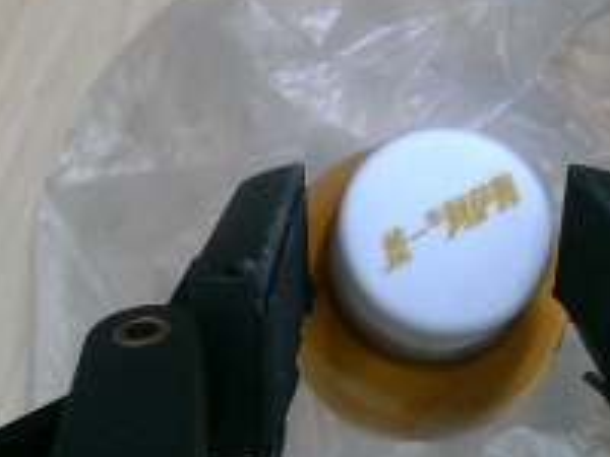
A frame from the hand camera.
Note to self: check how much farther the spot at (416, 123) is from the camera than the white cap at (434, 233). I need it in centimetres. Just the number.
16.2
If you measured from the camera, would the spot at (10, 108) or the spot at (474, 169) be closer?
spot at (474, 169)
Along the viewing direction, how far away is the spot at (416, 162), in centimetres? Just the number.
7.9
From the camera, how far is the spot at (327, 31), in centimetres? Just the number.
23.3
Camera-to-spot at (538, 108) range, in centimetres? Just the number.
24.6
